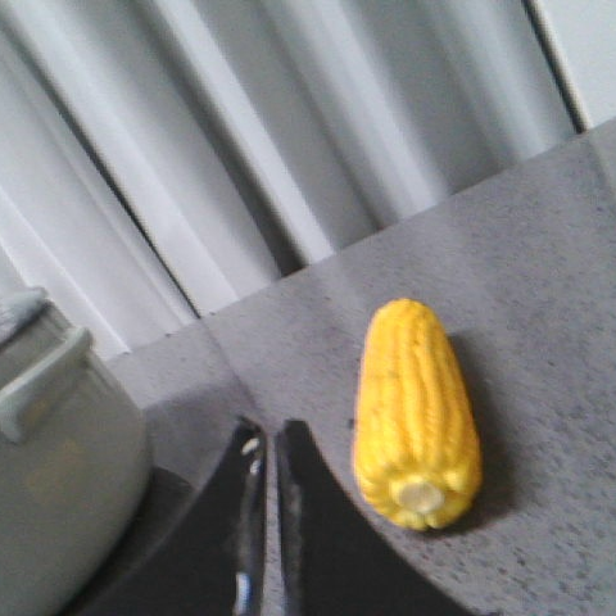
Query: Which way must the corn move to be centred horizontally in the photo, right or left?
A) right B) left
Result: B) left
Query: Check this for me: is the corn wider than 100 millimetres?
A) Yes B) No
Result: B) No
